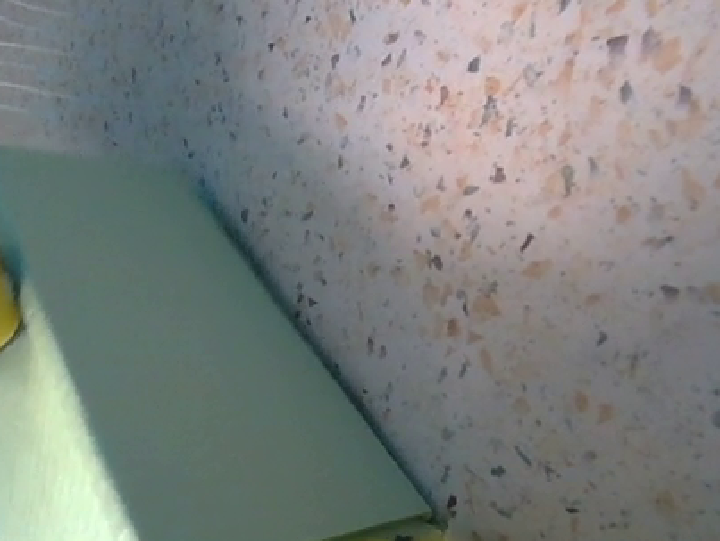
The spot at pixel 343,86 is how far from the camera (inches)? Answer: Roughly 4.7 inches from the viewpoint.
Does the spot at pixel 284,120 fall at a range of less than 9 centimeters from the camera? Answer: No
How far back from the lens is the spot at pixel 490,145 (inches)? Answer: Somewhere near 3.6 inches.
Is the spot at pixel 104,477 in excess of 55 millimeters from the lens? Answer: Yes
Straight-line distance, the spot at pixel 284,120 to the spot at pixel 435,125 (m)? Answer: About 0.042 meters, straight-line.
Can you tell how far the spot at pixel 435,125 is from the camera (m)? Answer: Approximately 0.101 meters.
